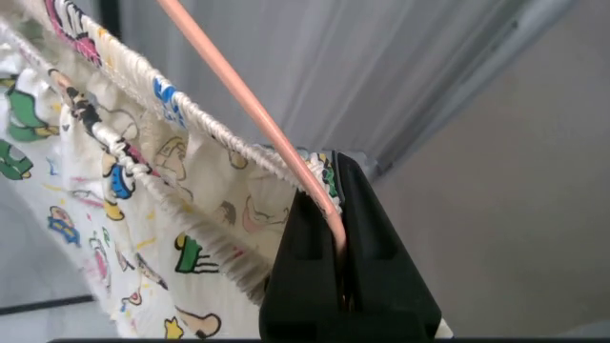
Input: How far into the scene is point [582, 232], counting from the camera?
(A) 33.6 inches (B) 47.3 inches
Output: (A) 33.6 inches
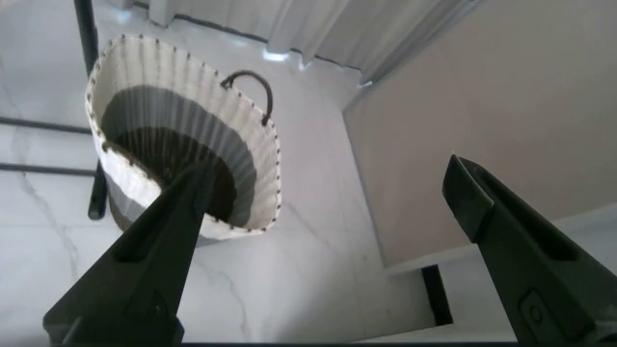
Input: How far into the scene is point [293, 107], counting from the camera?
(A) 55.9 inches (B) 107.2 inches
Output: (A) 55.9 inches
